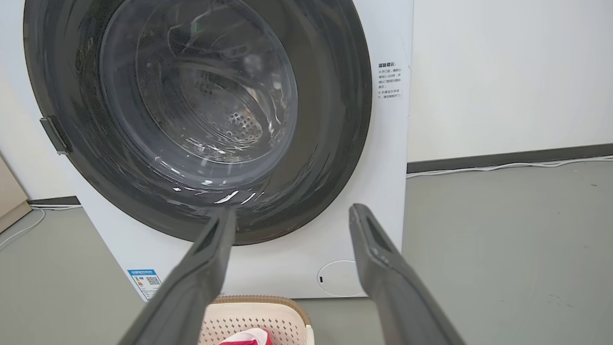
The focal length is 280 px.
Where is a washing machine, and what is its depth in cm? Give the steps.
Position in the image: (211, 88)
Edges: (44, 128), (406, 128)
Apparent size = 406 - 44 = 362 px
Actual size ~ 54.5 cm
Depth = focal length * actual size / apparent size = 280 * 54.5 / 362 = 42.2 cm
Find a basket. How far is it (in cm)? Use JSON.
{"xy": [237, 314], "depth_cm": 51.0}
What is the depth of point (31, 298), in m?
0.790
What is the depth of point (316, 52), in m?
0.336
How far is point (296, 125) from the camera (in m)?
0.397
